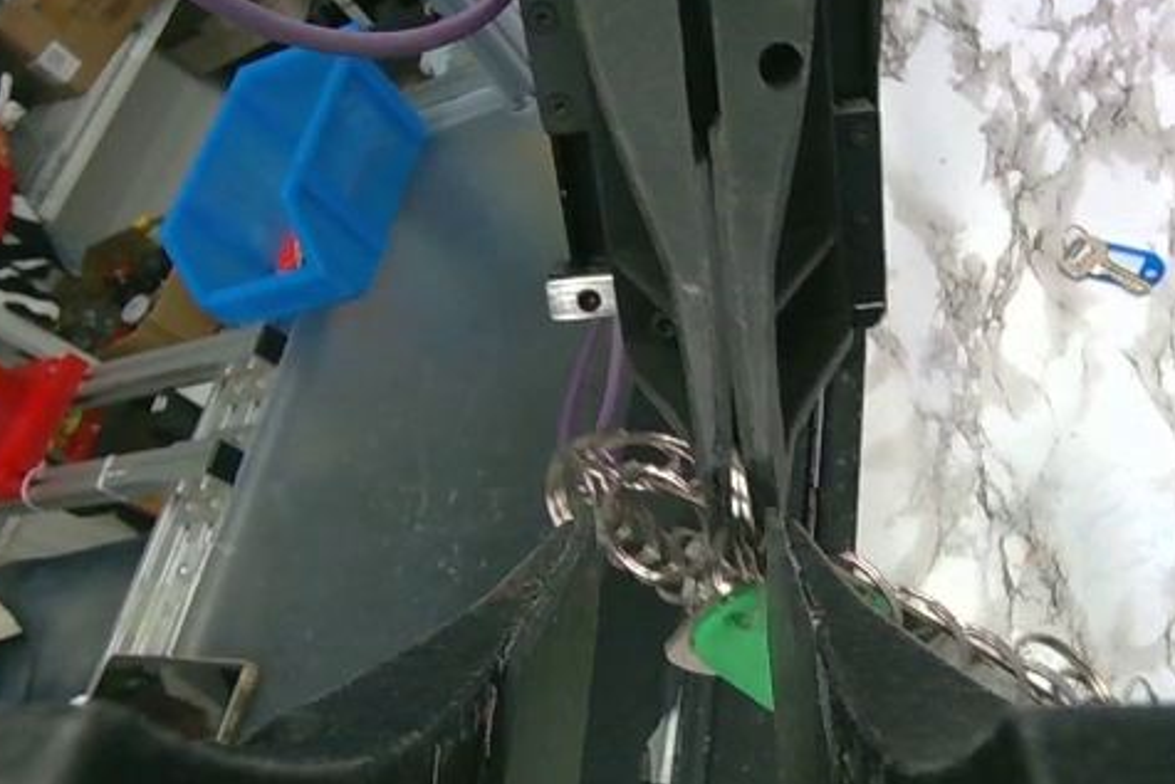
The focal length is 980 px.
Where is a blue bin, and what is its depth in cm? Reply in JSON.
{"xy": [315, 142], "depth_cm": 78.7}
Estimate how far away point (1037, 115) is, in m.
0.60
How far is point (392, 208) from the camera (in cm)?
87.0
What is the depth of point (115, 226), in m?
2.23
